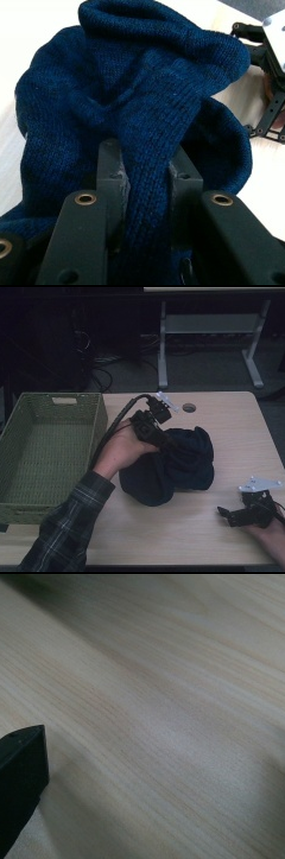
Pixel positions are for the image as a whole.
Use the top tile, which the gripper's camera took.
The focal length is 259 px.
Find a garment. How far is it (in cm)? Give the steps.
Pixel: (131, 77)
Edge pixels: (17, 110), (249, 174)
Size in pixels = sqrt((249 - 17)**2 + (174 - 110)**2) = 241 px
Real size ~ 11.1 cm
Depth = focal length * real size / size in pixels = 259 * 11.1 / 241 = 11.9 cm
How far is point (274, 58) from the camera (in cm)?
22.6
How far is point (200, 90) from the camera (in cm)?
9.8
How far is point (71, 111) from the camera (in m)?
0.127
